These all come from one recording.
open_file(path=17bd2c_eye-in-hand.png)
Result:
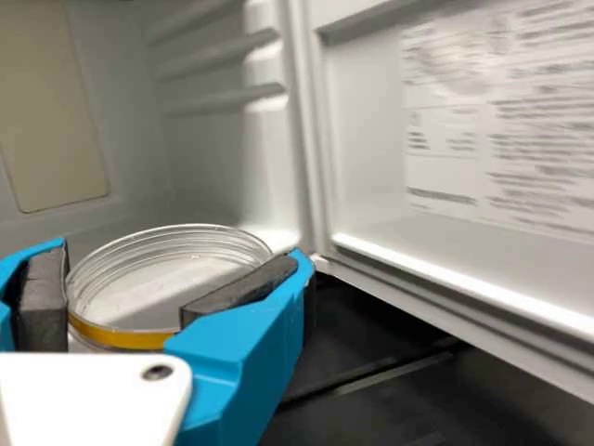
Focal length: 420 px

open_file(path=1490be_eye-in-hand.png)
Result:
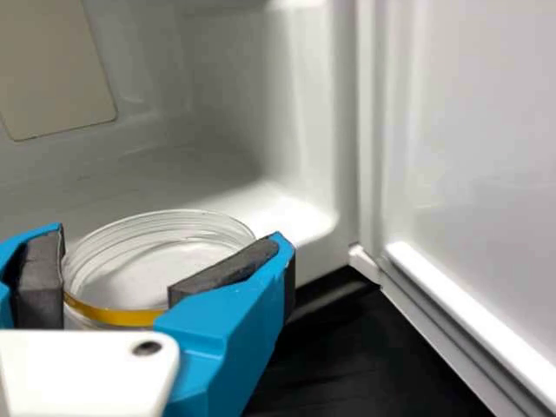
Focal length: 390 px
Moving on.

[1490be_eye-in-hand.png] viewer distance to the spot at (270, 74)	26 cm
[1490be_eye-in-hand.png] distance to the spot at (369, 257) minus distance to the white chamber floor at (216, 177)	-11 cm
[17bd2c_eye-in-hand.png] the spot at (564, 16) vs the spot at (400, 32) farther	the spot at (400, 32)
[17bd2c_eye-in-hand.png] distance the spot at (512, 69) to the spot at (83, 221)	49 cm
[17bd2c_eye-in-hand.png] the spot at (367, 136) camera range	30 cm
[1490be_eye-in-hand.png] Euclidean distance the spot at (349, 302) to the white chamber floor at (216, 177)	17 cm
